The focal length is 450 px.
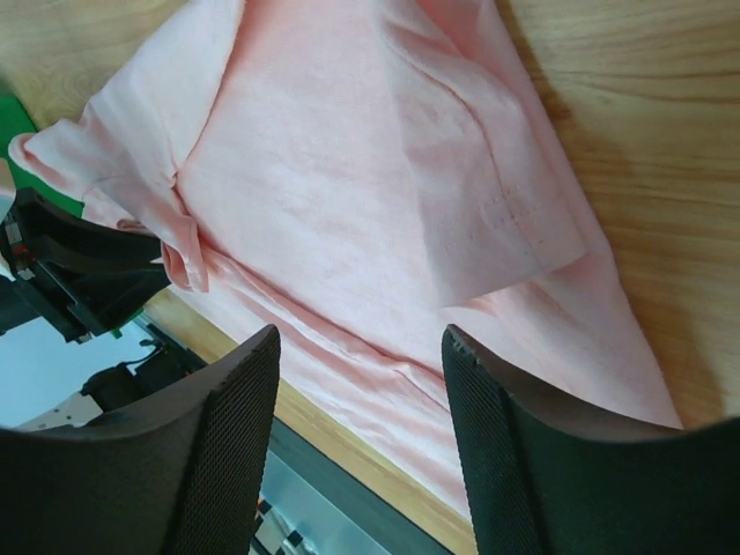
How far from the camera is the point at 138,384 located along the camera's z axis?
0.67m

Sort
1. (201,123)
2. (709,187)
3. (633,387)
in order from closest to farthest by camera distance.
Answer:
(709,187), (633,387), (201,123)

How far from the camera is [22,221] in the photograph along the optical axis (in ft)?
1.00

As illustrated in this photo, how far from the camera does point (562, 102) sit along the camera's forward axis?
0.389 ft

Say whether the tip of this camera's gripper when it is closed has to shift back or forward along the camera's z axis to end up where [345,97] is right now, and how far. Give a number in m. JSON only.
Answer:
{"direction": "forward", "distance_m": 0.020}

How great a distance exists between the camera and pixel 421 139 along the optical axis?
0.14 m

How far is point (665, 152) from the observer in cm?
10.8

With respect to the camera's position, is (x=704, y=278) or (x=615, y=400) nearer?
(x=704, y=278)

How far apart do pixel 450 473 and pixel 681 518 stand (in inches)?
10.46

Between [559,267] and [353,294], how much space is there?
139mm

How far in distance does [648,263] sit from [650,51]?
0.185 feet

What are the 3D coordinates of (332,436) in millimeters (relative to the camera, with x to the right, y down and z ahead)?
(-31, 153, 424)

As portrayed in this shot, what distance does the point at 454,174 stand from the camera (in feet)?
0.43

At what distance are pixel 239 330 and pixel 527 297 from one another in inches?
12.53

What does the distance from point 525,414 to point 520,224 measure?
0.06 meters

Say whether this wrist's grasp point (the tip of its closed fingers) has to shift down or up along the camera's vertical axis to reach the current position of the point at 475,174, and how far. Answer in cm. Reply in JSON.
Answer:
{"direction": "up", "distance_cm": 4.9}

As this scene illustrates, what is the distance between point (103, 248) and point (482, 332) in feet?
1.04

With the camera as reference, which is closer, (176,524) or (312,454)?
(176,524)

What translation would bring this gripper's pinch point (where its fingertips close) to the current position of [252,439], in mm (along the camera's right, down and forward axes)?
(-27, 21, -38)

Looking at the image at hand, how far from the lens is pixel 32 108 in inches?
20.07

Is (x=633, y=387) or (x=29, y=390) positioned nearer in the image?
(x=633, y=387)

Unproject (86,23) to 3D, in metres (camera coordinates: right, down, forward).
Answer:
(-0.184, -0.166, 0.291)

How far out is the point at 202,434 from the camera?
0.08 meters

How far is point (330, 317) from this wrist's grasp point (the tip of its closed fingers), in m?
0.13

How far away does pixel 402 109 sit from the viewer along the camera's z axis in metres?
0.13

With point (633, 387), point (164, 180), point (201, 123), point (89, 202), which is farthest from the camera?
point (89, 202)

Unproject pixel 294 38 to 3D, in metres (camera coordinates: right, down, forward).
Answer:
(-0.027, -0.091, 0.170)
